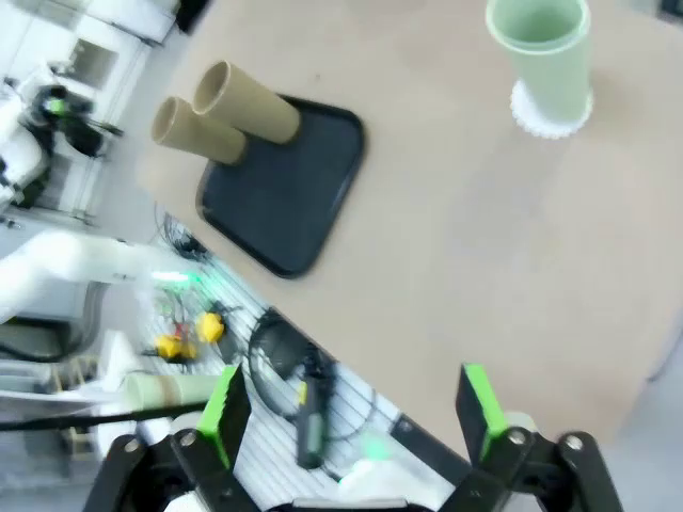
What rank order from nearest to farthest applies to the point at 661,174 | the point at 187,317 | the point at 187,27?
the point at 661,174 < the point at 187,317 < the point at 187,27

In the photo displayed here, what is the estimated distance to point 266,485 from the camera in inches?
29.48

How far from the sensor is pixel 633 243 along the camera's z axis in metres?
0.311

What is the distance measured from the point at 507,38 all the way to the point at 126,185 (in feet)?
11.468

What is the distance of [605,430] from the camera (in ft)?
0.985

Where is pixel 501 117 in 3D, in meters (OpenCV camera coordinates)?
(0.181, -0.174, 0.408)

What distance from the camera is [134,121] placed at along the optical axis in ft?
10.333

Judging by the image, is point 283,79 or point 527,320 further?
point 283,79

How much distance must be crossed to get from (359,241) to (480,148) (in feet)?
0.637

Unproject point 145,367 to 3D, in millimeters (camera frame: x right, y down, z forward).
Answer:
(-615, 309, 1048)

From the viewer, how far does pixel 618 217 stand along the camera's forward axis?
32.3 cm

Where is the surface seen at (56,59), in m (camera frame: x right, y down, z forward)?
(-2.835, -2.020, 2.603)

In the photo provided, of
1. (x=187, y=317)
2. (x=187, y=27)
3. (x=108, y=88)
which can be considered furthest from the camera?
(x=108, y=88)

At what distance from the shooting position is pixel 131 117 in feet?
10.555

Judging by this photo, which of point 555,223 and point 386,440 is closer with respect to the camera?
point 555,223

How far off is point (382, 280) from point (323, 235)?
0.111 m

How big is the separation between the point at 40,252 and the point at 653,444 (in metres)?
1.162

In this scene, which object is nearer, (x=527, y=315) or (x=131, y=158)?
(x=527, y=315)

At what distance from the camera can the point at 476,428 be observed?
0.351ft

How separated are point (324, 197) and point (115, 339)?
1.017 meters

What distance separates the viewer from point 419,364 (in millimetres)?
434

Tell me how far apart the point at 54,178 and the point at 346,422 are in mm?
4136

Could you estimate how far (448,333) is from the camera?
1.375 feet
